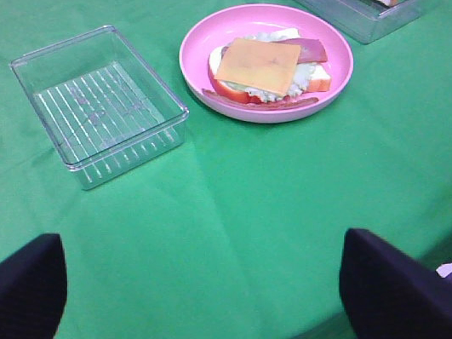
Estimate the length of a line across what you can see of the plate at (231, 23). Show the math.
True span ≈ 20.7 cm
Edge pixels: (180, 63), (352, 63)
Span in the image = 352 - 180 = 172 px
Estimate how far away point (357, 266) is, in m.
0.11
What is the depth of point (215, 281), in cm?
36.6
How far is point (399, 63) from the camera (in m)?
0.54
